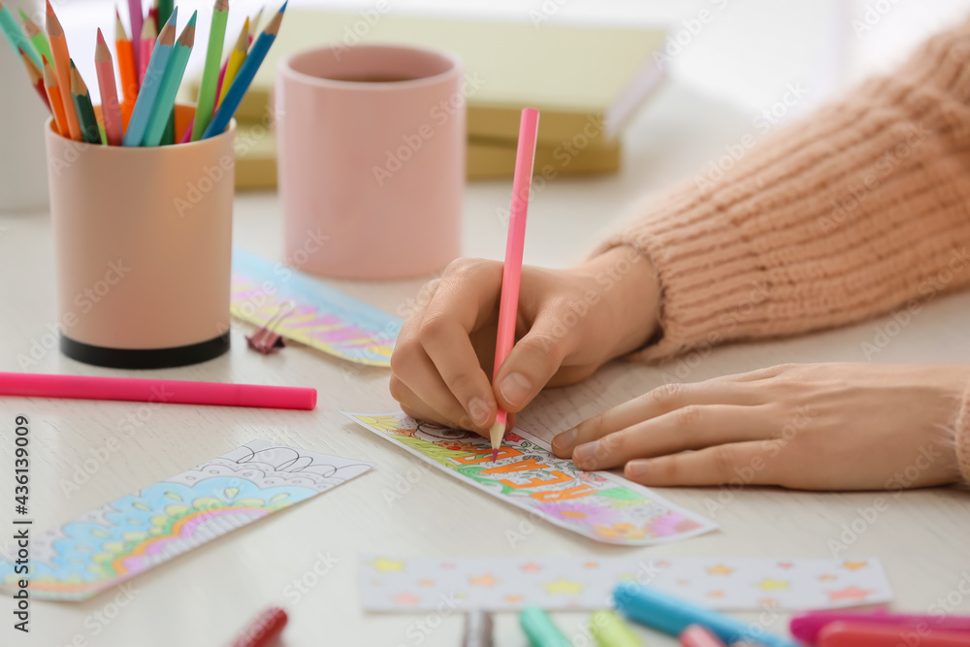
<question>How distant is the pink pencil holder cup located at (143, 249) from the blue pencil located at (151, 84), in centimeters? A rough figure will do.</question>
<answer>8 centimeters</answer>
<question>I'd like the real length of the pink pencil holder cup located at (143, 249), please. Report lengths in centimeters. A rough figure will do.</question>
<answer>11 centimeters</answer>
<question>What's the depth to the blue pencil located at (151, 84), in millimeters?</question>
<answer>649 millimeters</answer>
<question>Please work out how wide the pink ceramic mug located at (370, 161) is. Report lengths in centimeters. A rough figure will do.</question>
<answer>9 centimeters</answer>
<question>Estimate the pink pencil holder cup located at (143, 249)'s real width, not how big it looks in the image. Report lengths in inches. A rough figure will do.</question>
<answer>3 inches</answer>
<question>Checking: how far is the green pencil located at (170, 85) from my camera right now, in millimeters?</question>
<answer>653 millimeters</answer>
